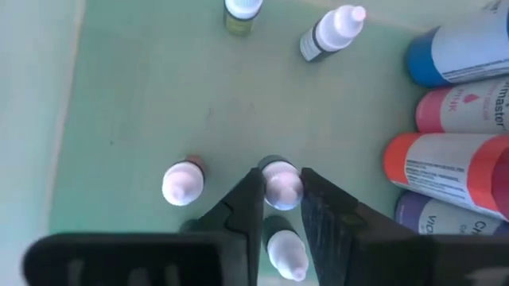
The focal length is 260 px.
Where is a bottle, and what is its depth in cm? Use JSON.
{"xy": [329, 36], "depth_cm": 11.9}
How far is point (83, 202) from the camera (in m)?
0.14
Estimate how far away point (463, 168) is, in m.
0.11
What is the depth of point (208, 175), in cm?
14.8
